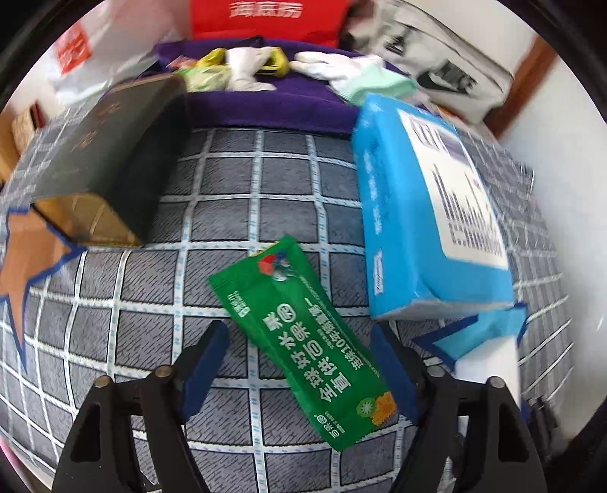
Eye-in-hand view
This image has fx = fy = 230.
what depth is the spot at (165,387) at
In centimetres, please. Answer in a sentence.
The spot at (165,387) sits 6cm from the camera.
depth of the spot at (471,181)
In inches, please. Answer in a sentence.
The distance between the lens and the spot at (471,181) is 5in.
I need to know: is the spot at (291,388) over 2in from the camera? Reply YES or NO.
YES
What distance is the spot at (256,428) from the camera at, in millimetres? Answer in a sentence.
Relative to the camera, the spot at (256,428) sits at a depth of 98mm.
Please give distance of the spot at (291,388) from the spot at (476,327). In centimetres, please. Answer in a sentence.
distance from the spot at (291,388) to the spot at (476,327) is roughly 15cm
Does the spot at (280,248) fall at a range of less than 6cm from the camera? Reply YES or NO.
NO
